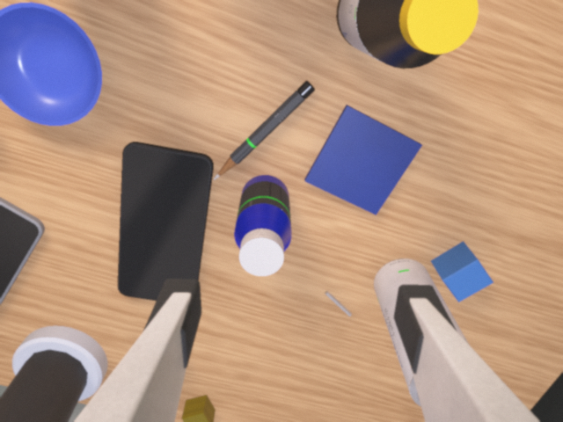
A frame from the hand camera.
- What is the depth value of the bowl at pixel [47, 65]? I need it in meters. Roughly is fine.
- Close to 0.33 m.
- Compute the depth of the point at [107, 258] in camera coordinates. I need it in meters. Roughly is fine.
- Approximately 0.41 m.
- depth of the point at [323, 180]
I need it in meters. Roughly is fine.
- 0.37 m.
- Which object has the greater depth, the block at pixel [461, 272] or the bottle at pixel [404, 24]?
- It's the block.
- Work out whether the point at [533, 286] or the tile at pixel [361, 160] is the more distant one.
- That would be the point at [533, 286].
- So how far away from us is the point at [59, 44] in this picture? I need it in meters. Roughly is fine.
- Roughly 0.32 m from the viewpoint.
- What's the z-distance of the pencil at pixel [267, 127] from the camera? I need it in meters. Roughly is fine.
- It's roughly 0.35 m from the lens.
